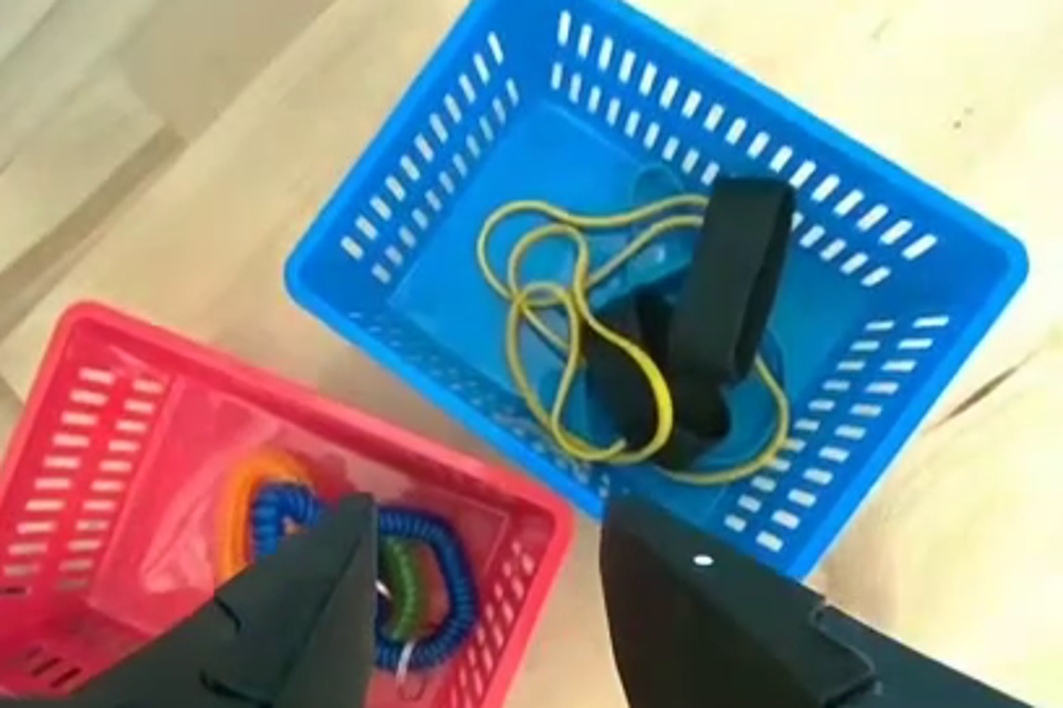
If you cut the photo in half but wanted to keep the blue coil, which half would you throw away, left or right?
=> right
Is the pixel column number of the blue coil higher than that of the image's centre column?
=> no
